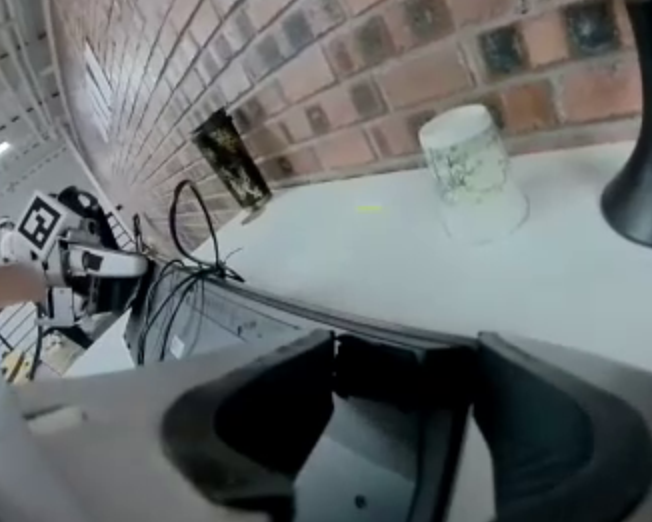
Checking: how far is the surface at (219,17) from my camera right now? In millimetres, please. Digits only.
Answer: 404
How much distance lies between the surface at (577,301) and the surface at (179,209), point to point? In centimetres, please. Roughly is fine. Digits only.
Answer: 165
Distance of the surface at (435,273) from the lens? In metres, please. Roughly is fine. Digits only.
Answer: 0.22
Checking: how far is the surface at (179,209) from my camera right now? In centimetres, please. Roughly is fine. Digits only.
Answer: 150
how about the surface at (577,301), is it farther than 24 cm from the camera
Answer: No.
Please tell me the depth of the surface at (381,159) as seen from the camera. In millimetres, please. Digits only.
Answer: 399
